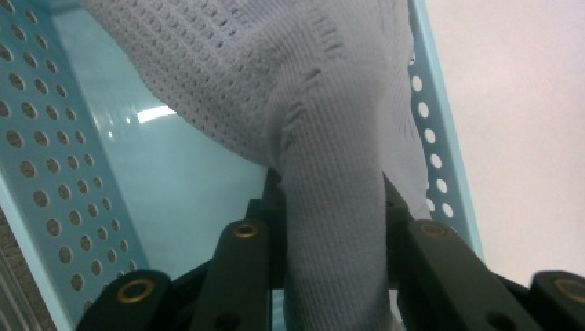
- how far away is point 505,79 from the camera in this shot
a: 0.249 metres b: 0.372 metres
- a
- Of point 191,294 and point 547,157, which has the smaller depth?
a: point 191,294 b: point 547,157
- a
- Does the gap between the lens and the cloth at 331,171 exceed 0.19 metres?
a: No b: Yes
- a
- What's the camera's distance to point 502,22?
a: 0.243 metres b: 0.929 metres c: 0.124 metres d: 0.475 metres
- a
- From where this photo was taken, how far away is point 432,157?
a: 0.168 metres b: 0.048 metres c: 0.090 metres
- a
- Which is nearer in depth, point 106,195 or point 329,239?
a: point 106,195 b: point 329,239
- b
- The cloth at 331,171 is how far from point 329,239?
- 0.017 metres
